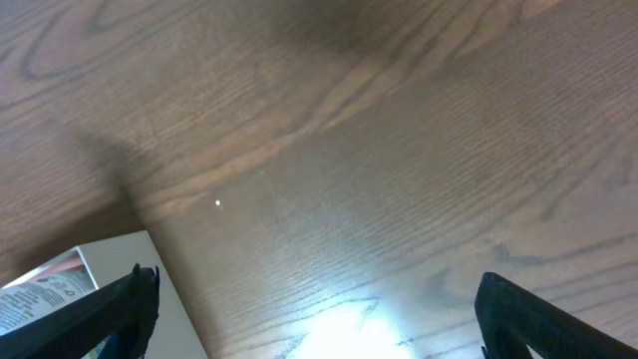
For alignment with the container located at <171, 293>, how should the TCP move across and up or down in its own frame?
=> It's 15.8 cm to the left and 18.8 cm down.
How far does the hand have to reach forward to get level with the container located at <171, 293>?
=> Approximately 19.3 cm.
